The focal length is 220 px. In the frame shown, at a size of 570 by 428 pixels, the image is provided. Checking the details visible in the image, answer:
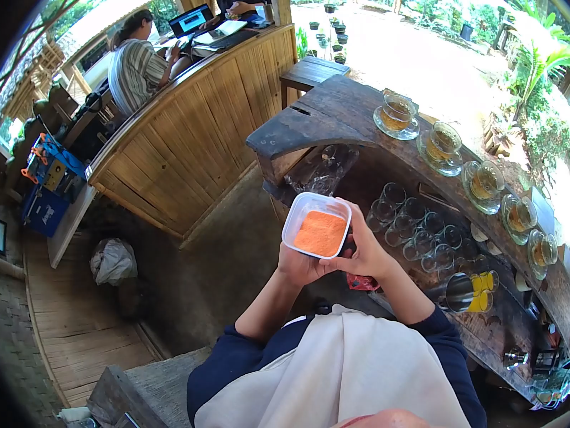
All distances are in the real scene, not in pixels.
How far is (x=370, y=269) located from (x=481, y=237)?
0.473 meters

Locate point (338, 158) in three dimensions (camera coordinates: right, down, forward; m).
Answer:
(0.140, -0.147, 0.553)

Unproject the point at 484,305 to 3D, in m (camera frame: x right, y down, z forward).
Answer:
(0.504, 0.229, 0.340)

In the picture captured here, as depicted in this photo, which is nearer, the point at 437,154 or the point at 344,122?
the point at 437,154

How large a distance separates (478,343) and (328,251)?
567mm

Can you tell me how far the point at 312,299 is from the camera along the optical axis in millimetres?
1270

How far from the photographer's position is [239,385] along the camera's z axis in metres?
0.172

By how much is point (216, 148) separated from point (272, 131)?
79.4cm

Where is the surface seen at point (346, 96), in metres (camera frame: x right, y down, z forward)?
(0.163, -0.328, 0.527)

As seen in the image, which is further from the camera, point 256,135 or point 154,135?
point 154,135

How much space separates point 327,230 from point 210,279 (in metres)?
1.238

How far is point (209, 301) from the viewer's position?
1321 mm

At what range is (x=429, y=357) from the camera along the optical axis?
0.566 feet

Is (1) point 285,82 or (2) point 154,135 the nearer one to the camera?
(2) point 154,135

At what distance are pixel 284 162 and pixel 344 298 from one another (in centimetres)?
101.6

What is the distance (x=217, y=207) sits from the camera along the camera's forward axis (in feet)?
4.916

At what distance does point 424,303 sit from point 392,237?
8.93 inches

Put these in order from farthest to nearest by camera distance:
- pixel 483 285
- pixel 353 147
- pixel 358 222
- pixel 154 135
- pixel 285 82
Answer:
pixel 285 82 > pixel 154 135 > pixel 353 147 > pixel 483 285 > pixel 358 222

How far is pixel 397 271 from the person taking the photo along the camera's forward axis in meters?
0.318

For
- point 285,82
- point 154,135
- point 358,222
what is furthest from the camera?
point 285,82

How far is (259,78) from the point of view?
3.546ft

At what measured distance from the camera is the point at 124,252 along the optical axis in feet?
4.310

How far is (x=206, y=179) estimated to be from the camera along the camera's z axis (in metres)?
1.255
